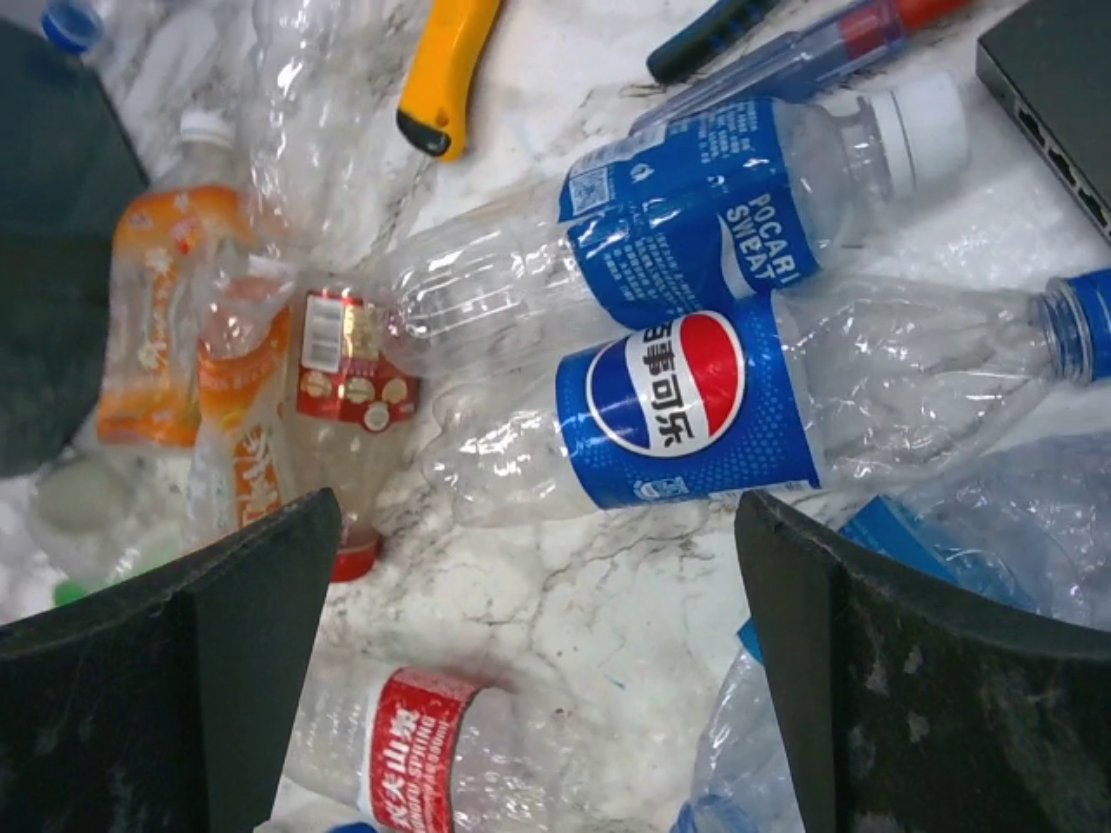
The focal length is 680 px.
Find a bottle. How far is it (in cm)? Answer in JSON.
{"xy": [723, 203], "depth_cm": 19.6}
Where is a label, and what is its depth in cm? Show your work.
Location: (681, 212)
Edge pixels: (573, 252), (788, 187)
Size in pixels = √((788 − 573)² + (252 − 187)²) = 225 px
Physical size ≈ 6.7 cm
Distance = focal length × physical size / size in pixels = 680 × 6.7 / 225 = 20.2 cm
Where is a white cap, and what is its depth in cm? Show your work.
Location: (920, 113)
Edge pixels: (911, 82), (935, 182)
Size in pixels = √((935 − 911)² + (182 − 82)²) = 103 px
Physical size ≈ 2.8 cm
Distance = focal length × physical size / size in pixels = 680 × 2.8 / 103 = 18.5 cm
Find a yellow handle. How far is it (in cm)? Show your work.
Location: (438, 85)
Edge pixels: (412, 66), (471, 80)
Size in pixels = √((471 − 412)² + (80 − 66)²) = 61 px
Physical size ≈ 2.8 cm
Distance = focal length × physical size / size in pixels = 680 × 2.8 / 61 = 31.2 cm
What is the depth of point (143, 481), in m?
0.472
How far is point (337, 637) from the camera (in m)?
0.377
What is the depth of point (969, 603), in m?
0.084
